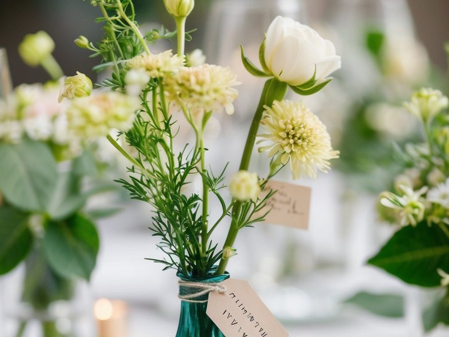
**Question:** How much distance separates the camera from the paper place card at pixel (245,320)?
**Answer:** ~0.805m

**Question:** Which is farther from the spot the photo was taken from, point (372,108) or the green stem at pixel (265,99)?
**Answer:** Point (372,108)

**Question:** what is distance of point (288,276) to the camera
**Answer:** ~1.270m

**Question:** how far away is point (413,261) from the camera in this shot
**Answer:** ~0.903m

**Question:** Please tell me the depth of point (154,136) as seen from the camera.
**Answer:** ~0.787m

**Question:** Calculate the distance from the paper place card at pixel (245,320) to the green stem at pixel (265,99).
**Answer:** ~0.144m

